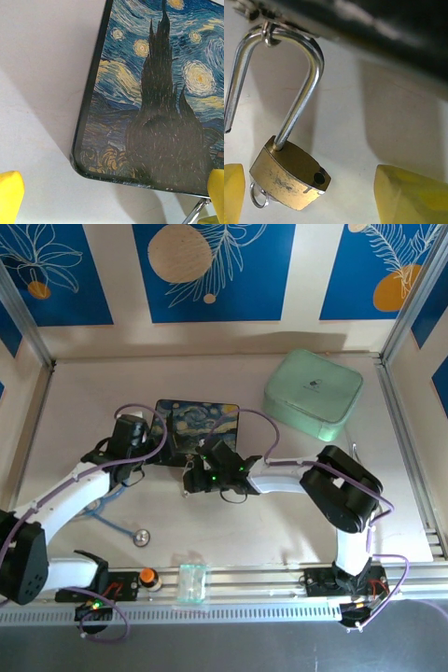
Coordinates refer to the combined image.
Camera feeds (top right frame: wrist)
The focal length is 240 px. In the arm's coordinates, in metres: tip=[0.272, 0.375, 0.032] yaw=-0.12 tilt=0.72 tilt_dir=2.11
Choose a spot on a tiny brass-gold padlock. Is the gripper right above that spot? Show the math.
Tiny brass-gold padlock: pixel (289, 176)
Going straight down, the gripper lands at: (310, 176)
Gap right in the picture ≈ -0.005 m
Gap up in the picture ≈ 0.000 m
Picture right, in the arm's axes = (cos(yaw), sin(yaw)) = (cos(-0.12), sin(-0.12)) = (0.993, -0.120)
Picture up, in the arm's axes = (-sin(yaw), cos(yaw)) = (0.120, 0.993)
Move = gap right · picture right + gap up · picture up = -0.005 · (0.993, -0.120) + 0.000 · (0.120, 0.993) = (-0.005, 0.001) m
Goal = tip + move = (0.272, 0.375) + (-0.005, 0.001) = (0.267, 0.376) m
Distance to move = √((-0.005)² + 0.001²) = 0.005 m
Lined up (within 0.02 m)? 0.005 < 0.02, so yes
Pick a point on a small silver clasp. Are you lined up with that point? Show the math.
Small silver clasp: pixel (269, 34)
Going straight down, the gripper lands at: (310, 176)
Gap right in the picture ≈ 0.009 m (as if seen from straight overhead; perspective puts the point's pixel left of the landing spot)
Gap up in the picture ≈ 0.044 m
Picture right, in the arm's axes = (cos(yaw), sin(yaw)) = (cos(-0.12), sin(-0.12)) = (0.993, -0.120)
Picture up, in the arm's axes = (-sin(yaw), cos(yaw)) = (0.120, 0.993)
Move = gap right · picture right + gap up · picture up = 0.009 · (0.993, -0.120) + 0.044 · (0.120, 0.993) = (0.014, 0.043) m
Goal = tip + move = (0.272, 0.375) + (0.014, 0.043) = (0.286, 0.418) m
Distance to move = √(0.014² + 0.043²) = 0.045 m
Lined up (within 0.02 m)? 0.045 ≥ 0.02, so no
